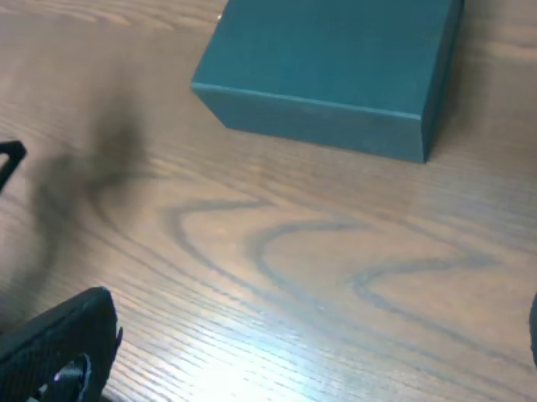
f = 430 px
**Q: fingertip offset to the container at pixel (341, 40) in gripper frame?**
1.8 cm right, 1.8 cm up, 28.3 cm forward

